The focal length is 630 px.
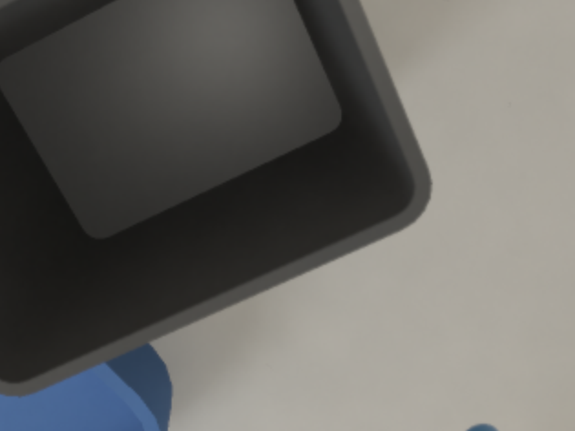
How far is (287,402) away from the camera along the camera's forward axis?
0.752 ft

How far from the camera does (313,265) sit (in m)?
0.120

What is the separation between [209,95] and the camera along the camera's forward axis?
190mm

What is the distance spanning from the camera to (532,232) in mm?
216

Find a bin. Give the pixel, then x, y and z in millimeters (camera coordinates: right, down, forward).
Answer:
(130, 132), at (-49, -26, 191)

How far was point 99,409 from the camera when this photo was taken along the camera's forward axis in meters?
0.221

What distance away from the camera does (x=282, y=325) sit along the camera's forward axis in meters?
0.219

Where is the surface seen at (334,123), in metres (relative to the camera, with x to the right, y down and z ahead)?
(0.014, -0.028, 0.196)

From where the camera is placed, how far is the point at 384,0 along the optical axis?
188mm

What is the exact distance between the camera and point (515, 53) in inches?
7.74

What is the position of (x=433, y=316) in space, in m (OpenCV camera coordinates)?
(0.049, 0.035, 0.223)
